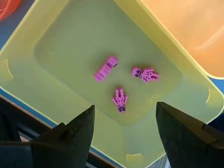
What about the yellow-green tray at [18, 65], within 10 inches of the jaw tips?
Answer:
yes
